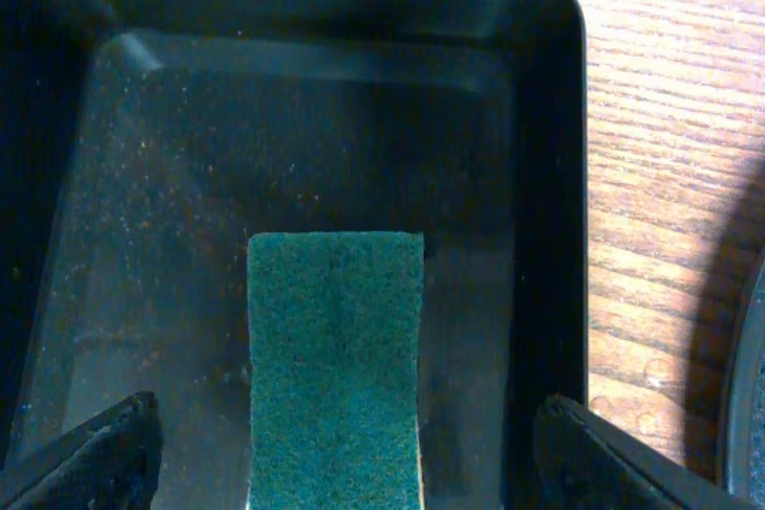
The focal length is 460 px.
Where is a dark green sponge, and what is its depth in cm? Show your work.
Location: (335, 282)
Endpoints: (254, 371), (415, 371)
Size in the image = 415 - 254 = 161 px
Actual size: about 4.8 cm
Depth = focal length * actual size / size in the image = 460 * 4.8 / 161 = 13.7 cm
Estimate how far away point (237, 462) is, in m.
0.16
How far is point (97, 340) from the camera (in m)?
0.17
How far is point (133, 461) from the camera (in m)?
0.08
